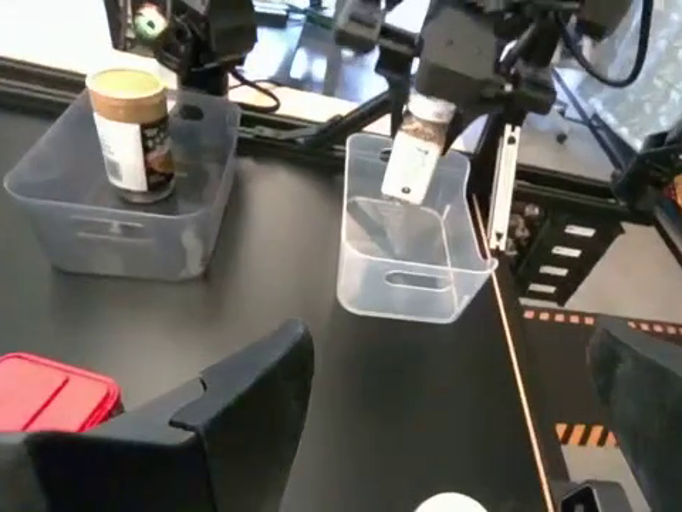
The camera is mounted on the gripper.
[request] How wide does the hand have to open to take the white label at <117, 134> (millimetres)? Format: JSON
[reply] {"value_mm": 36}
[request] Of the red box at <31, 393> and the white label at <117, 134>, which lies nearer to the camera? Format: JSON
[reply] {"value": "red box"}
